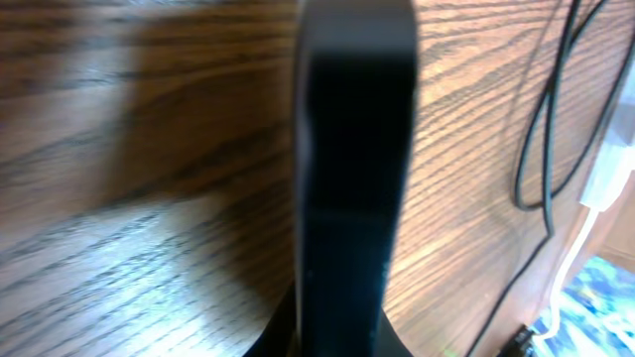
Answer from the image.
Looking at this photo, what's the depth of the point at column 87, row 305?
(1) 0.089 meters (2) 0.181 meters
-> (1) 0.089 meters
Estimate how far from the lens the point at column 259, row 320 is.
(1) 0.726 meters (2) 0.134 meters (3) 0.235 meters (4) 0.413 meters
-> (2) 0.134 meters
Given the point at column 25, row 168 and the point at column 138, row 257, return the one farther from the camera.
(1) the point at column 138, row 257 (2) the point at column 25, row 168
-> (1) the point at column 138, row 257
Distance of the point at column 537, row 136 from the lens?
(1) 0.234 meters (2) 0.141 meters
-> (1) 0.234 meters
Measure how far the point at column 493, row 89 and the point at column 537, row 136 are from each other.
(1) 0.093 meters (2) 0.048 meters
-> (1) 0.093 meters
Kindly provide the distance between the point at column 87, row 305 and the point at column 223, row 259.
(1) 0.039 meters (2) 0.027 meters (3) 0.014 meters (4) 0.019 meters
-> (1) 0.039 meters
